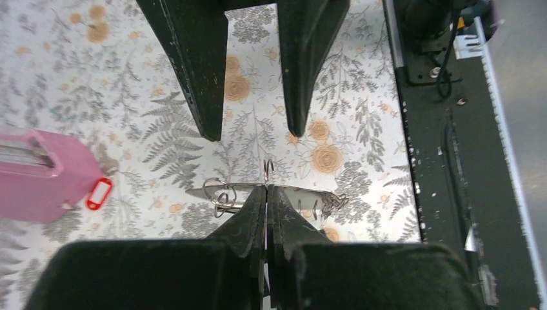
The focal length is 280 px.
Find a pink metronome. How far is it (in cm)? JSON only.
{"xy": [50, 168], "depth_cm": 34.4}
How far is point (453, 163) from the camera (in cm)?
36.4
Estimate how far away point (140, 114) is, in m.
0.422
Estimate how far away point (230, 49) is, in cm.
43.4
